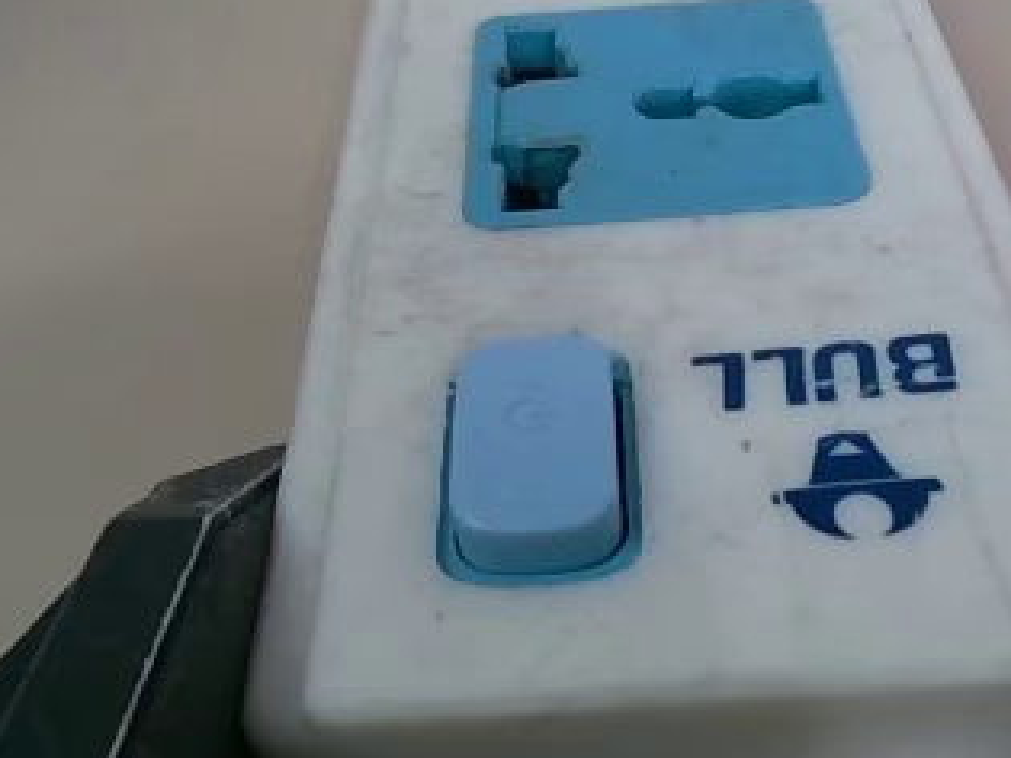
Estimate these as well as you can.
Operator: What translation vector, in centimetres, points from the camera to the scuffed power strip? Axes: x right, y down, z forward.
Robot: (0.8, 1.1, 7.6)
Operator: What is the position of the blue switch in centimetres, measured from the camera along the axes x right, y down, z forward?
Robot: (-0.3, 0.5, 7.7)
